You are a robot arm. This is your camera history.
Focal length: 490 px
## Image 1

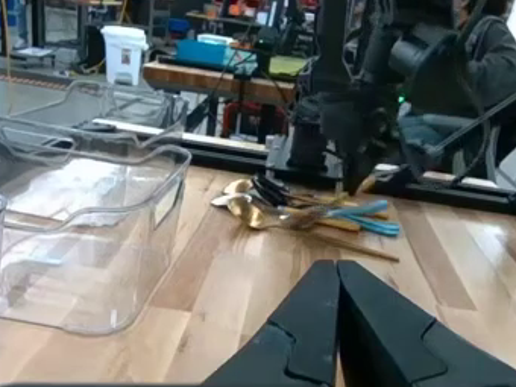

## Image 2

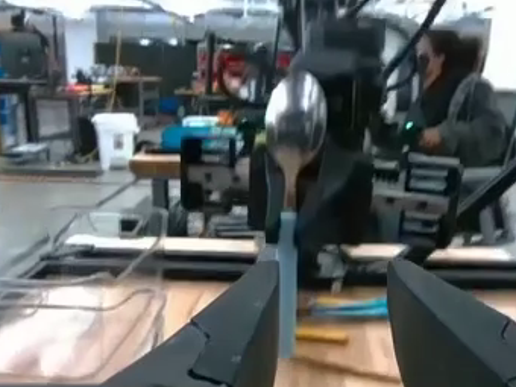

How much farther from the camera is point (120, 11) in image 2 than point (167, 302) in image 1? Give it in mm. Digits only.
4558
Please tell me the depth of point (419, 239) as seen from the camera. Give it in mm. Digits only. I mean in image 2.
315
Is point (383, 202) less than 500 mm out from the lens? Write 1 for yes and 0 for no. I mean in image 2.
1
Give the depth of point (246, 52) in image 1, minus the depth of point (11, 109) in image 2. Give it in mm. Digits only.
-3155
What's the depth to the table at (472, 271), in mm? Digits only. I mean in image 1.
548
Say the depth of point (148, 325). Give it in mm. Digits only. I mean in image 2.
590
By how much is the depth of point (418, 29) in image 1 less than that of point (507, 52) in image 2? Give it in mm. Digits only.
4088
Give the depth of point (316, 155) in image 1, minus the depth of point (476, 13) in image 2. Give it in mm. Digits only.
-3790
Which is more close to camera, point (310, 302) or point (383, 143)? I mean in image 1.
point (310, 302)
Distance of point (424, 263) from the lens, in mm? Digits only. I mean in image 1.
554
